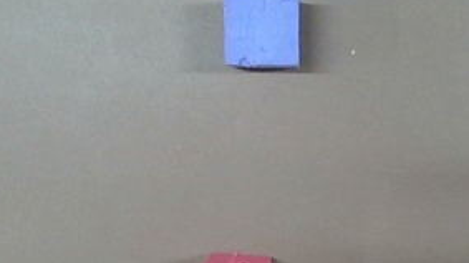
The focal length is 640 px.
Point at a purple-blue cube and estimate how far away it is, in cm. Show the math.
Location: (261, 17)
Edges: (224, 29), (299, 29)
Apparent span = 299 - 224 = 75 px
True span: about 6.1 cm
Distance = focal length * true span / apparent span = 640 * 6.1 / 75 = 52.1 cm
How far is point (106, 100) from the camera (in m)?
0.601
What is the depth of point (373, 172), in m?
0.605
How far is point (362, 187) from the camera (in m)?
0.608
